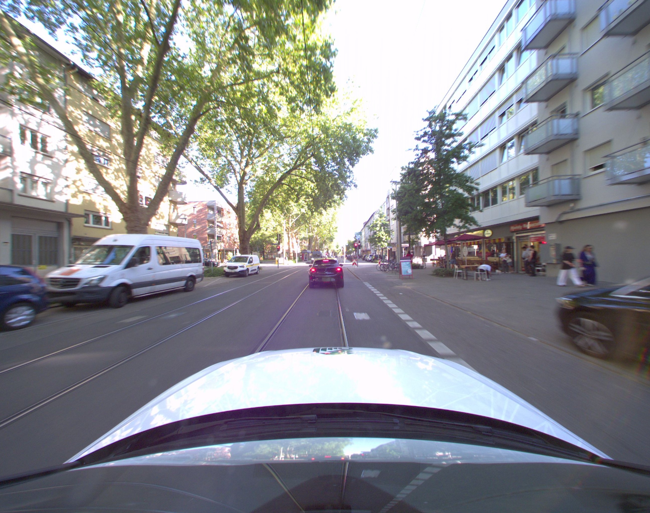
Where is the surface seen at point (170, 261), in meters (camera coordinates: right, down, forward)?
(-6.91, 0.27, 10.56)

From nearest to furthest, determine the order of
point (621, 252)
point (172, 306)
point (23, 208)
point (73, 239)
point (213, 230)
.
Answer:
1. point (172, 306)
2. point (621, 252)
3. point (23, 208)
4. point (73, 239)
5. point (213, 230)

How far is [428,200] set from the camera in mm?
15135

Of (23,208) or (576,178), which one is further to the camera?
(23,208)

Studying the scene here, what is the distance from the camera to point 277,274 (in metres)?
21.3

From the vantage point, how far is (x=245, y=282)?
14949 mm

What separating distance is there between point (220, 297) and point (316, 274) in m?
4.12

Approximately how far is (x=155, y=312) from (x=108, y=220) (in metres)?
21.8

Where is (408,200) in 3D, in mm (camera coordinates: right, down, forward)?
(5180, -3534, 15957)

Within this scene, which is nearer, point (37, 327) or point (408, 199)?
point (37, 327)

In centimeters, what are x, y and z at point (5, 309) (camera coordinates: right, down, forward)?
(-725, 121, 545)

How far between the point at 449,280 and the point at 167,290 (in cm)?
1373

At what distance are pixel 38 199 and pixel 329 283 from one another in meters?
21.0

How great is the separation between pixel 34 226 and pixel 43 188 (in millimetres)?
2895

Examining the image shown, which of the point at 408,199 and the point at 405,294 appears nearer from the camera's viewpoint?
the point at 405,294

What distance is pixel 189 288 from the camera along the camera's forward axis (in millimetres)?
11779

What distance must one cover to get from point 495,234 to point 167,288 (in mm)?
22236

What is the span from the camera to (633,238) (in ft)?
30.8

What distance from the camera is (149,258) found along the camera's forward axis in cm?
937

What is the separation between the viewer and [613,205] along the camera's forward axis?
986cm

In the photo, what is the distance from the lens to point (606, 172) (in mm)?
9022

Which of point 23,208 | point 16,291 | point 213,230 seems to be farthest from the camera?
point 213,230

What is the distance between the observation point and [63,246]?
1816 centimetres
